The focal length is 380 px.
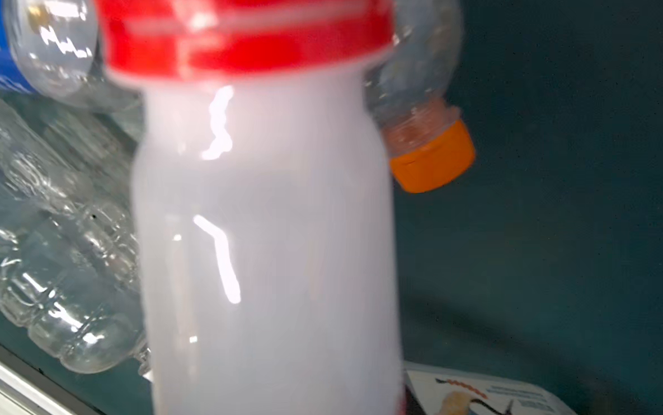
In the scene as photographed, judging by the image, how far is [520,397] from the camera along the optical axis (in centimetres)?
20.0

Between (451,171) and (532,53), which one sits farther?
(532,53)

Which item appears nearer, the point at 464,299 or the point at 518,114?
the point at 518,114

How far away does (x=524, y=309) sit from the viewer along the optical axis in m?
0.212

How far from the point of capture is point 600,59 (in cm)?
17.7

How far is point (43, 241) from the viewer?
0.448ft

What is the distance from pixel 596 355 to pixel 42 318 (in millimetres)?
266

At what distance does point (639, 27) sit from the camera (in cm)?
17.4

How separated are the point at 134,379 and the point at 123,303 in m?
0.101

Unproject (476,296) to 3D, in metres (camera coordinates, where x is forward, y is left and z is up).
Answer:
(0.209, -0.072, -0.042)

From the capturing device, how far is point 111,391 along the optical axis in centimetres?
22.6

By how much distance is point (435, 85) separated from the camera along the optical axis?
132 millimetres

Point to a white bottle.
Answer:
(270, 261)

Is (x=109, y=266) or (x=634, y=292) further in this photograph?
(x=634, y=292)

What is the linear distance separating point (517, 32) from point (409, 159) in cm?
8.0

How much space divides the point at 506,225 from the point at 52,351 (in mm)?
211

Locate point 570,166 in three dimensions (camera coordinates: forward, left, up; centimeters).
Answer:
(19.1, -10.8, 1.8)

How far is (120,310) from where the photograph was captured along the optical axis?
150mm
